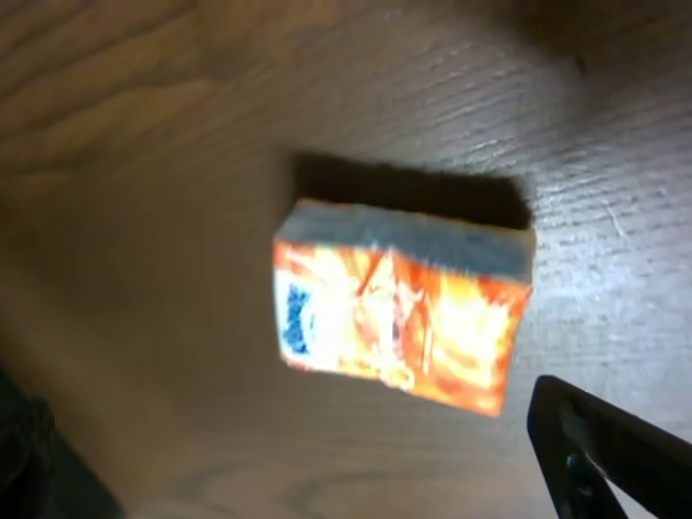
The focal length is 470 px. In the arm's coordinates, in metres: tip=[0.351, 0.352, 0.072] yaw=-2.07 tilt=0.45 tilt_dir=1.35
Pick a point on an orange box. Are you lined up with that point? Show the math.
Orange box: pixel (404, 322)
Where the gripper would land: (356, 296)
Error right in the picture ~ 0.015 m
Error up in the picture ~ -0.006 m
Picture right, in the arm's axes = (cos(yaw), sin(yaw)) = (cos(-2.07), sin(-2.07)) = (-0.479, -0.878)
Picture up, in the arm's axes = (-sin(yaw), cos(yaw)) = (0.878, -0.479)
Move = error right * picture right + error up * picture up = 0.015 * (-0.479, -0.878) + (-0.006) * (0.878, -0.479) = (-0.012, -0.010) m
Goal = tip + move = (0.351, 0.352) + (-0.012, -0.010) = (0.339, 0.342) m
Distance to move = sqrt((-0.012)**2 + (-0.010)**2) = 0.016 m
Lined up (within 0.02 m)? 0.016 < 0.02, so yes
